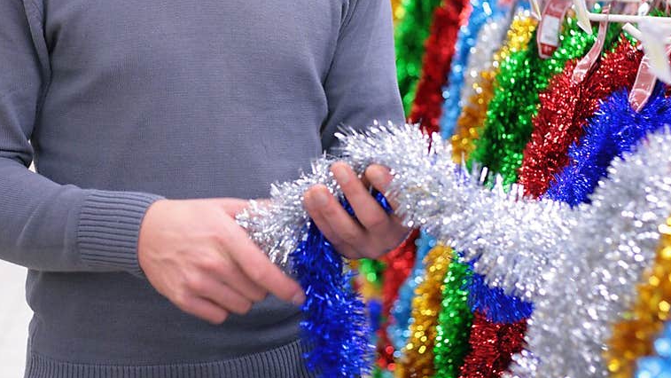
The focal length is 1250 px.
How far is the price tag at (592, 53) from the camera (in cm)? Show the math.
Opposite edges: (608, 22), (572, 82)
Actual size ≈ 7.6 cm
Size in pixels = sqrt((608 - 572)^2 + (82 - 22)^2) = 70 px
Depth = focal length * actual size / size in pixels = 1250 * 7.6 / 70 = 135.7 cm
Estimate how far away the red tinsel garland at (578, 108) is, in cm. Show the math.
Opposite edges: (632, 44), (518, 183)
Actual size ≈ 19.4 cm
Size in pixels = sqrt((632 - 518)^2 + (183 - 44)^2) = 180 px
Depth = focal length * actual size / size in pixels = 1250 * 19.4 / 180 = 134.7 cm
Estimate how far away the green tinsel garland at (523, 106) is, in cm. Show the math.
Opposite edges: (573, 18), (487, 172)
Actual size ≈ 23.0 cm
Size in pixels = sqrt((573 - 487)^2 + (172 - 18)^2) = 176 px
Depth = focal length * actual size / size in pixels = 1250 * 23.0 / 176 = 163.4 cm
